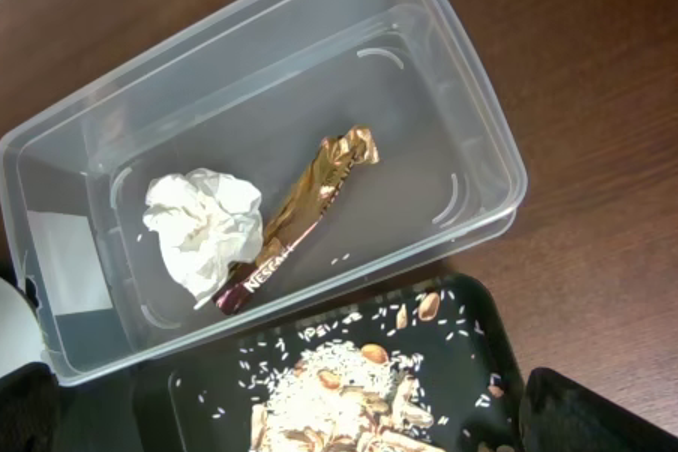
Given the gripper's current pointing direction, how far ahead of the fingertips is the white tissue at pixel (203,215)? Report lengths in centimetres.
24.9 centimetres from the fingertips.
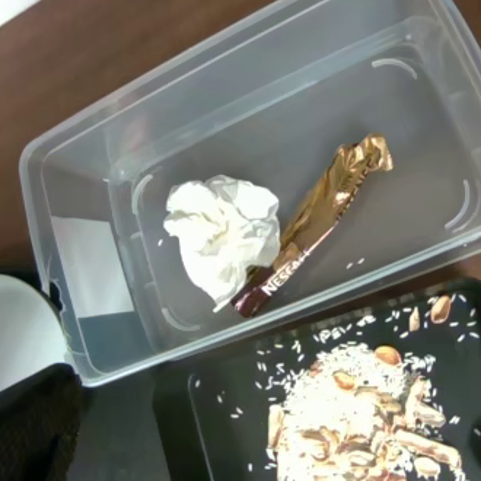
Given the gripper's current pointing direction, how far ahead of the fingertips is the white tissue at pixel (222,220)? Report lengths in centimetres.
25.0 centimetres from the fingertips.
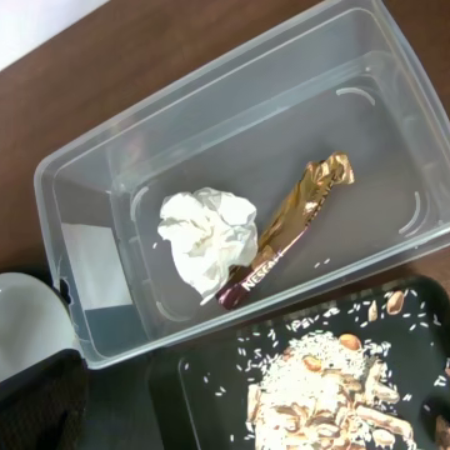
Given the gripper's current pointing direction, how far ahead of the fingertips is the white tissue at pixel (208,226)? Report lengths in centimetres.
25.0 centimetres from the fingertips.
